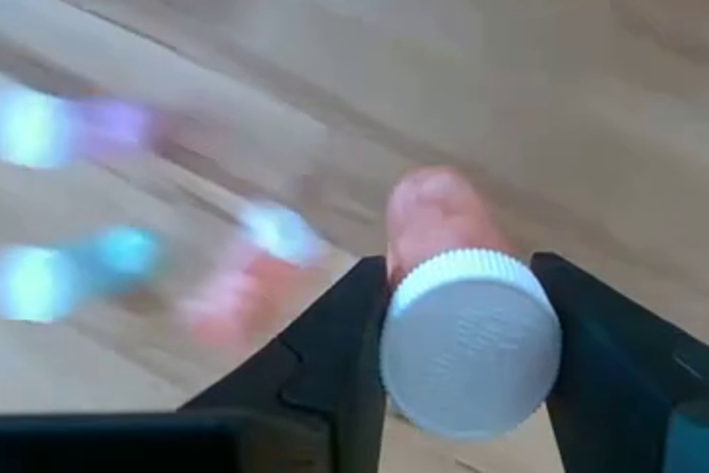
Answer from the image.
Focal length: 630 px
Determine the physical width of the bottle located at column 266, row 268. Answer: about 35 mm
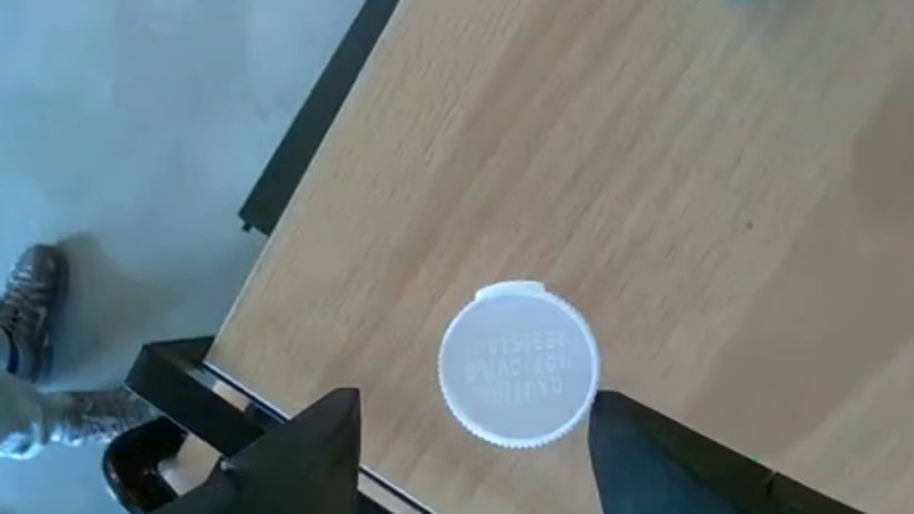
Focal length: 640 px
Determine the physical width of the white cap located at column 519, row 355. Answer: about 25 mm
